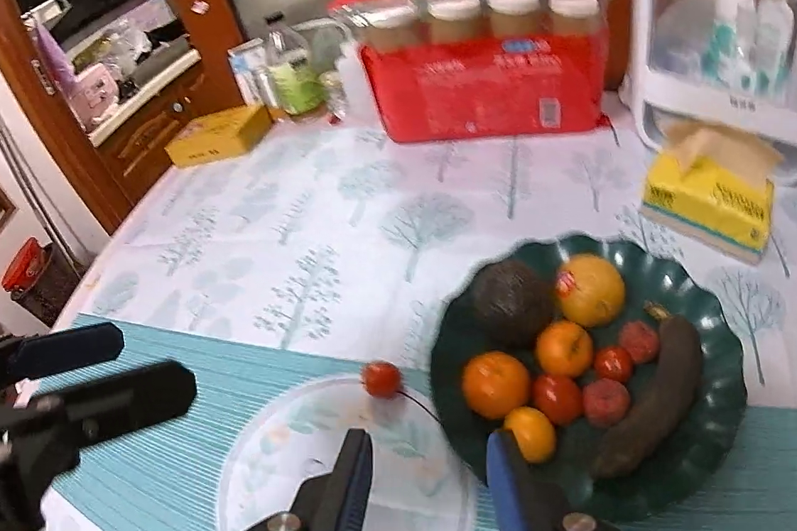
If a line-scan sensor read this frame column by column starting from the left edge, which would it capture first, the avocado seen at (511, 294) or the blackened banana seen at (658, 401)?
the avocado
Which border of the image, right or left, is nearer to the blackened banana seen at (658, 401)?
right
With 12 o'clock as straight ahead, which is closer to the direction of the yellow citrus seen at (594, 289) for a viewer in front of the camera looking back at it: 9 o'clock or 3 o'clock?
9 o'clock
